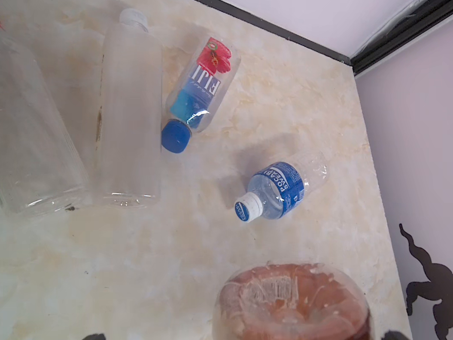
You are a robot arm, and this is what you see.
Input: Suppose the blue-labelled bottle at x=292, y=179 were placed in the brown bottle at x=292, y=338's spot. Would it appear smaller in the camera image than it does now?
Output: No
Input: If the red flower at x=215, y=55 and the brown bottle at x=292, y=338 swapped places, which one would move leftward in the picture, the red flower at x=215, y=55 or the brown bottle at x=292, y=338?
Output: The brown bottle
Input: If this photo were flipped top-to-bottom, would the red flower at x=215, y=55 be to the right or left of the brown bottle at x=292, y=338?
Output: Left
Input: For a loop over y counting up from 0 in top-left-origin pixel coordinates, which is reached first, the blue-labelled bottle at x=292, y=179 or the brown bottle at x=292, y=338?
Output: The blue-labelled bottle
